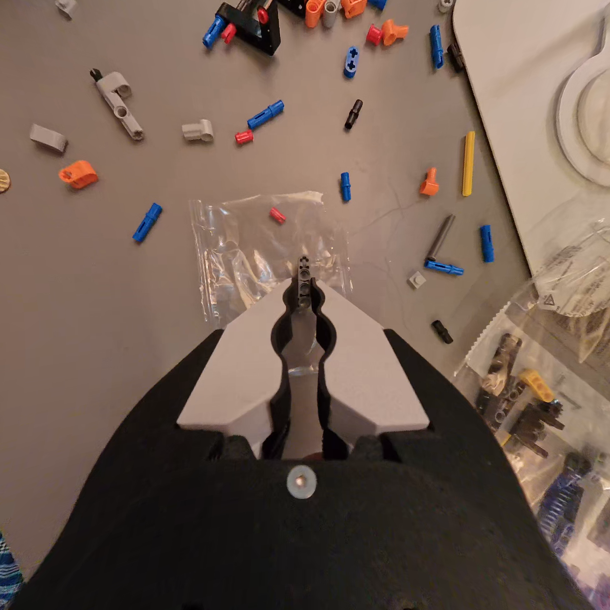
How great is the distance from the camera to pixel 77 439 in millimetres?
147

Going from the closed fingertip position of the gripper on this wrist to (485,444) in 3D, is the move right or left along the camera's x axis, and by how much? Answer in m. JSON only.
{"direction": "right", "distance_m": 0.042}

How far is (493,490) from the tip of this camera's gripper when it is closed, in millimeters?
120

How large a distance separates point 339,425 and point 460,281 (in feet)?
0.46

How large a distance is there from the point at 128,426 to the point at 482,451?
0.08 metres

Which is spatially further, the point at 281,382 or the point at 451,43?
the point at 451,43

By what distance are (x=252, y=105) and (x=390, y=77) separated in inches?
3.48

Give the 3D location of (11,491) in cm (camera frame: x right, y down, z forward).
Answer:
(-16.5, 10.5, 14.4)

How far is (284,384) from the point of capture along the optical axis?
74mm

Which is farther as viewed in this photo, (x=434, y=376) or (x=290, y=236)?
(x=290, y=236)

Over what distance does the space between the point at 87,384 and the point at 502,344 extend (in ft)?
0.83

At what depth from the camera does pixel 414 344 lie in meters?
0.17

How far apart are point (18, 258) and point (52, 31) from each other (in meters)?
0.13

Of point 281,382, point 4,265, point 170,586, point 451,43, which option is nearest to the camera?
point 170,586

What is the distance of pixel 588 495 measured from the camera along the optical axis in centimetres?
17.3

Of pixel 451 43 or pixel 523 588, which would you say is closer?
pixel 523 588

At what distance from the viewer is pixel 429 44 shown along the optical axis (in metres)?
0.16

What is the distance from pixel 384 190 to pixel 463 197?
0.05 metres

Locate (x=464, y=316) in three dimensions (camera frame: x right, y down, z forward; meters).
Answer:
(0.105, 0.007, 0.168)

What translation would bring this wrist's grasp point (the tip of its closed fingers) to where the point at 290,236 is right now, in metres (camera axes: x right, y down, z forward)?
(-0.010, -0.027, 0.004)

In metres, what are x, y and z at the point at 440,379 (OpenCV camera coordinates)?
(0.040, 0.022, 0.076)

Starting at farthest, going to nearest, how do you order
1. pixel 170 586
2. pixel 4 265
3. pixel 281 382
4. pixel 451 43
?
pixel 451 43
pixel 4 265
pixel 281 382
pixel 170 586

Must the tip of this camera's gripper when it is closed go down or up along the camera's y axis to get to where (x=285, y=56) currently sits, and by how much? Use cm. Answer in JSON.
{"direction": "up", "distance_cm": 13.5}

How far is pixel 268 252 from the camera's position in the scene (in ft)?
0.51

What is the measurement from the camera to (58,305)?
14.5cm

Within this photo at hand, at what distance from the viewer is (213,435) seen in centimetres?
6.1

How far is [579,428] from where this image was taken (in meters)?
0.17
